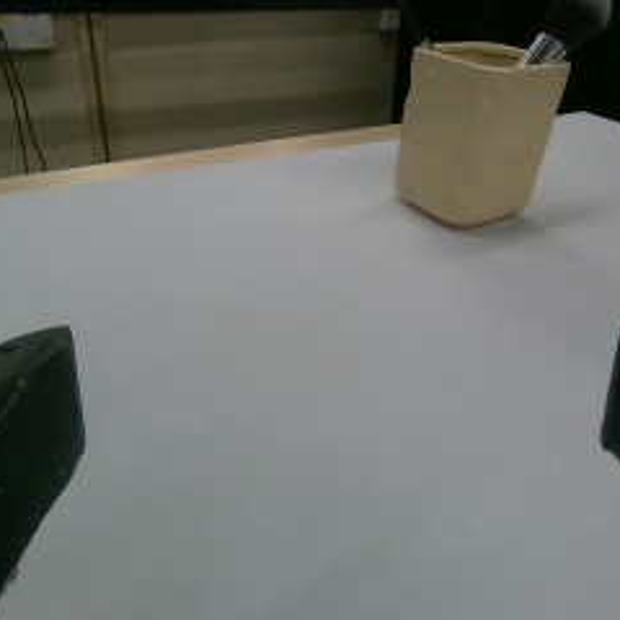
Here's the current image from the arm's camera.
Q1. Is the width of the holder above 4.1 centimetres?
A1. Yep.

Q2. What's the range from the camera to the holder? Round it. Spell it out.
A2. Thirty-five centimetres.

